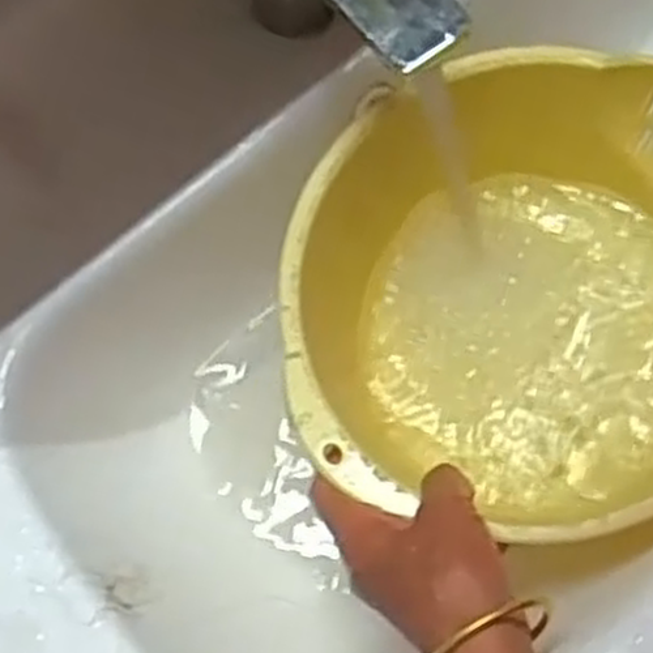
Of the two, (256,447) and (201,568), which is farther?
(256,447)

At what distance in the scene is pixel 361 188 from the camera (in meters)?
0.548

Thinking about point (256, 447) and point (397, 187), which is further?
point (256, 447)

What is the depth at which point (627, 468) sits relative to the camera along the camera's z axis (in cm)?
53.6

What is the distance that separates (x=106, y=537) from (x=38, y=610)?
0.162 ft

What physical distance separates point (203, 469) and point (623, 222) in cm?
27.9

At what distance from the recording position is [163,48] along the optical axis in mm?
566

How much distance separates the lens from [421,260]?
58.3 centimetres

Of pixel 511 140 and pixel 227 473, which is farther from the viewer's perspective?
pixel 227 473

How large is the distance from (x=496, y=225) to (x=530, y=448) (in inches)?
5.14

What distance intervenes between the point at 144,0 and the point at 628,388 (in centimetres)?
32.0

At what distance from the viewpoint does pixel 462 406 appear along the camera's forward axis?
56.6 centimetres

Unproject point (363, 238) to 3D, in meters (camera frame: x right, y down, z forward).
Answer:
(0.021, -0.046, 0.567)

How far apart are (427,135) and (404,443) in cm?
16.3

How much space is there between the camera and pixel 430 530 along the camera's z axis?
1.372ft

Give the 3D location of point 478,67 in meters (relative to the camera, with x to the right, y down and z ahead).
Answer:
(0.075, -0.125, 0.518)

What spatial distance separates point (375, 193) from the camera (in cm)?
55.3

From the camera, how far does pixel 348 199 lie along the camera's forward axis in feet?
1.798

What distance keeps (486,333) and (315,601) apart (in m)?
0.177

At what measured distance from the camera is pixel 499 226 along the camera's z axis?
0.591m

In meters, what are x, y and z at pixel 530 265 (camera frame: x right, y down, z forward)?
(0.116, -0.034, 0.583)
